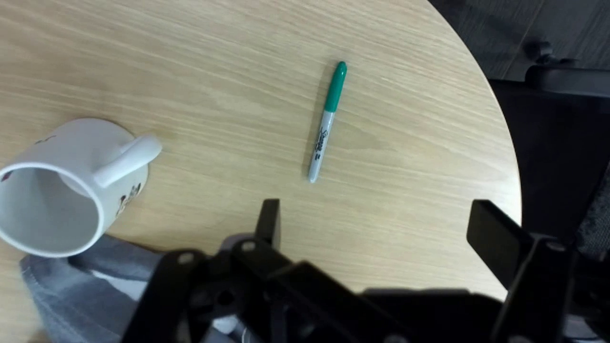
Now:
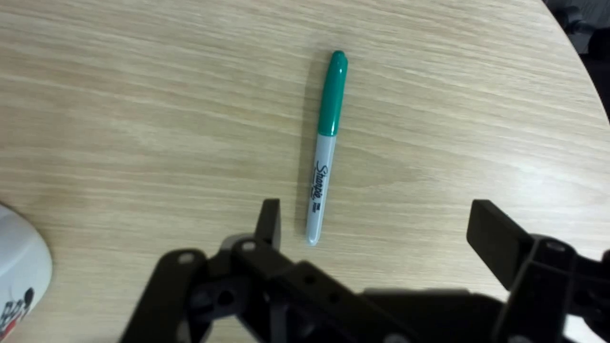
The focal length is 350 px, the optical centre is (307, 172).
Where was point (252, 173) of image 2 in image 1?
[280, 130]
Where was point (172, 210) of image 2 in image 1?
[227, 148]
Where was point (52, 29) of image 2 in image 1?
[180, 30]
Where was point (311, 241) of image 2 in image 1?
[311, 180]
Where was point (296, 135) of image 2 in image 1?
[310, 110]
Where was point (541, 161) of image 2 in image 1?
[463, 146]
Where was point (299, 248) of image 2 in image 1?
[302, 186]
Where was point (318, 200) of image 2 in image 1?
[319, 152]
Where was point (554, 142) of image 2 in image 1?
[471, 135]
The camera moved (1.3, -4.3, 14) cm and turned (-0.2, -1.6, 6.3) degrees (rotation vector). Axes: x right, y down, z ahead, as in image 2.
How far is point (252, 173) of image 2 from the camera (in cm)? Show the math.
In image 1: (280, 130)
Lens distortion: small
Without the rotation = (280, 130) rotated by (0.2, 1.6, -6.3) degrees = (285, 132)
Disparity in y = 132 - 173 = -41 px
Pixels from centre = 132 - 172 = -40 px
Depth = (focal length * move down - pixels from centre * move ahead) / disparity = (350 * (-4.3) - (-40) * 14) / (-41) = (-1505 - (-560)) / (-41) = -945 / (-41) = 23.0 cm
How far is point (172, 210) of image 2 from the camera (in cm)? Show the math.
In image 1: (227, 148)
Lens distortion: small
Without the rotation = (227, 148) rotated by (0.2, 1.6, -6.3) degrees = (235, 155)
Disparity in x = 235 - 172 = 63 px
Pixels from centre = 235 - 307 = -72 px
Depth = (focal length * move right - pixels from centre * move ahead) / disparity = (350 * 1.3 - (-72) * 14) / 63 = (455 - (-1008)) / 63 = 1463 / 63 = 23.2 cm
